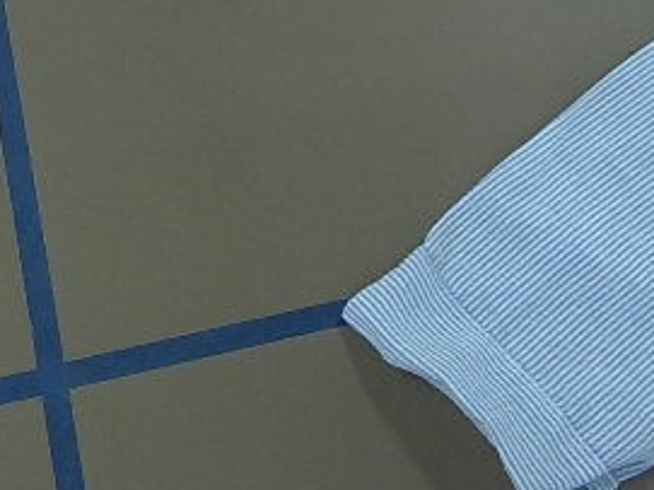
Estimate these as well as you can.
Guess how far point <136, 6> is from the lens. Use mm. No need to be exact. Its depth is about 456 millimetres.
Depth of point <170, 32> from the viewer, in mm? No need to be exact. 455 millimetres.
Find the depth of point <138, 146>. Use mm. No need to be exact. It's roughly 443 millimetres from the lens.
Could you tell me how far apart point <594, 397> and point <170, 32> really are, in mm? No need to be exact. approx 220 millimetres
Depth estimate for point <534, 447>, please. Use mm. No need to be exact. The depth is 415 millimetres.
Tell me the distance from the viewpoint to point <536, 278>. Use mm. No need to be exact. 441 millimetres.
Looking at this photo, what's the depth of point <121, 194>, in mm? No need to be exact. Close to 438 millimetres.
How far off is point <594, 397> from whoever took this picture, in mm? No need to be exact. 428 millimetres, roughly.
